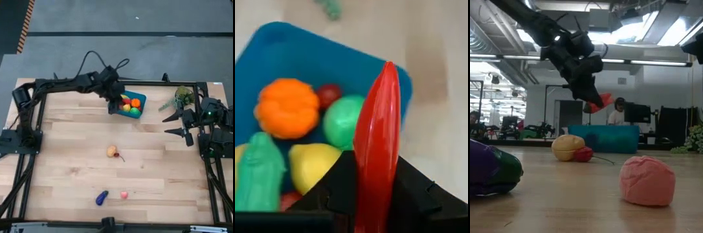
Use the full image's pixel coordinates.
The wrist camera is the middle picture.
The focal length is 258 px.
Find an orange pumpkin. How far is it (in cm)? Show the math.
Position in the image: (287, 107)
Endpoints: (254, 108), (318, 108)
Apparent size = 318 - 254 = 64 px
Real size ~ 5.0 cm
Depth = focal length * real size / apparent size = 258 * 5.0 / 64 = 20.2 cm
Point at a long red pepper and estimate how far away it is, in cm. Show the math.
Position in the image: (375, 147)
Endpoints: (355, 158), (396, 160)
Apparent size = sqrt((396 - 355)**2 + (160 - 158)**2) = 41 px
Real size ~ 1.4 cm
Depth = focal length * real size / apparent size = 258 * 1.4 / 41 = 8.8 cm
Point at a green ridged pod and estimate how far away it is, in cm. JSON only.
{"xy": [259, 173], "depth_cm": 16.3}
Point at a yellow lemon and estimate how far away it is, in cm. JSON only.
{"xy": [312, 165], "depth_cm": 17.9}
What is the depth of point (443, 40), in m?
0.304
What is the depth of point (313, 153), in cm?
18.3
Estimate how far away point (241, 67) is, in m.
0.182
